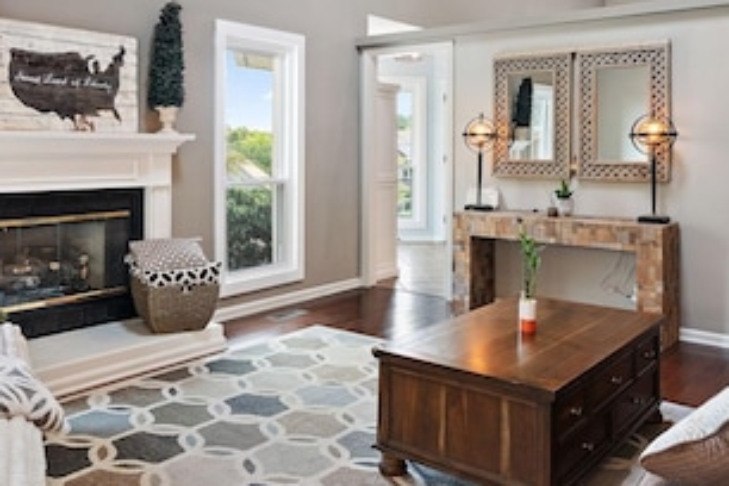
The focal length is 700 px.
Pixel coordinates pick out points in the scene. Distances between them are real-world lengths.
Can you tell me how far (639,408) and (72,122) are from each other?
3.22 meters

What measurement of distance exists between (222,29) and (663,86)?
3.02 meters

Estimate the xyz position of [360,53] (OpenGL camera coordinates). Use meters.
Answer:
(-0.04, 1.65, -5.90)

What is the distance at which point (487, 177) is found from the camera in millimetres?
5619

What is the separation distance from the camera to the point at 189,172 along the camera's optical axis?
15.4 ft

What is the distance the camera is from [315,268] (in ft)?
18.8

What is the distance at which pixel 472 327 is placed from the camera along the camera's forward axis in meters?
3.06

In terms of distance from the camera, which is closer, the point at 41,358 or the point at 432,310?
the point at 41,358

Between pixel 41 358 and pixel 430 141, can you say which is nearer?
pixel 41 358

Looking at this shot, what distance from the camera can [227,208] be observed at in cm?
507

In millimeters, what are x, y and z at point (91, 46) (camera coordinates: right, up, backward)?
(-1612, 1161, -3921)

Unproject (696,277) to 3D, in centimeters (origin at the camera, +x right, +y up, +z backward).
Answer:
(215, -20, -479)

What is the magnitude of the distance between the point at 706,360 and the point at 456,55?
281cm

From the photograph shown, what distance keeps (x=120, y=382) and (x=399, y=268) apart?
3949 mm

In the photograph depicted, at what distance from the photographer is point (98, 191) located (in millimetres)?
4136

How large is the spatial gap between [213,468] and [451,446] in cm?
90

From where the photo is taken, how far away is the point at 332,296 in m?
5.79

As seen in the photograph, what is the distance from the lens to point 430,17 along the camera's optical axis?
673 cm

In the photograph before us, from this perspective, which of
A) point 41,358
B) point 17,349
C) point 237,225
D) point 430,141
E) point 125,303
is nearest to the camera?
point 17,349

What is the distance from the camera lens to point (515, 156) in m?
5.44

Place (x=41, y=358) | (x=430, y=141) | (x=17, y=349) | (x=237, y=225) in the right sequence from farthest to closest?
(x=430, y=141) → (x=237, y=225) → (x=41, y=358) → (x=17, y=349)

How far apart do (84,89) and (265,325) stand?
1.96m

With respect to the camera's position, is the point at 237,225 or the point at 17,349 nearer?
the point at 17,349
